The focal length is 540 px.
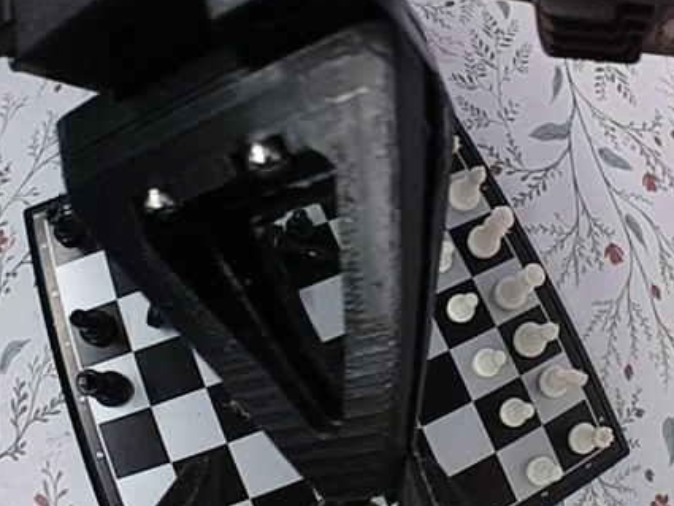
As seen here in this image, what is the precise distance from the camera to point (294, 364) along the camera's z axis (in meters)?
0.099

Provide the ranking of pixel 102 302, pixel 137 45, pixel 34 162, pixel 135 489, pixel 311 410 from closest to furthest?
pixel 137 45 → pixel 311 410 → pixel 135 489 → pixel 102 302 → pixel 34 162

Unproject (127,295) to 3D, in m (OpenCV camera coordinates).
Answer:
(-0.116, 0.025, 0.286)

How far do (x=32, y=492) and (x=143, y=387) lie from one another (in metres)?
0.099

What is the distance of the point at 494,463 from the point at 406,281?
0.754 feet

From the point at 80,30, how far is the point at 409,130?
49mm

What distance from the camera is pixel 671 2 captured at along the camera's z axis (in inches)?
2.66

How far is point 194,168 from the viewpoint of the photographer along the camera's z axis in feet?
0.268

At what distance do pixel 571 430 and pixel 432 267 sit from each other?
0.806 ft

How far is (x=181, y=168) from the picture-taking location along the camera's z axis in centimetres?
8.2

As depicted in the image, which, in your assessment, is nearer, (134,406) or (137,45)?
(137,45)

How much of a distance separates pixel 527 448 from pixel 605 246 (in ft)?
0.489

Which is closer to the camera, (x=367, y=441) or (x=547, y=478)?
(x=367, y=441)

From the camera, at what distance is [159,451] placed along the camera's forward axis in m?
0.259

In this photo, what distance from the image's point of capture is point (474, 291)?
11.92 inches

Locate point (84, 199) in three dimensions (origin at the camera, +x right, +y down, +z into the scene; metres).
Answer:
(-0.044, -0.009, 0.087)

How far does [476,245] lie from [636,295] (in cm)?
12.9

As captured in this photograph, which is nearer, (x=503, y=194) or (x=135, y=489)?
(x=135, y=489)

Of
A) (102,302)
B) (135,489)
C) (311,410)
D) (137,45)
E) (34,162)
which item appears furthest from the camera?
(34,162)

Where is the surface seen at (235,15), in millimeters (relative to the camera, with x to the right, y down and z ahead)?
(-12, -29, 62)

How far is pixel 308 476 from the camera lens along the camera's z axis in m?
0.096

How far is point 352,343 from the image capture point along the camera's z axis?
88mm

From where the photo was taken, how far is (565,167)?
0.357 metres
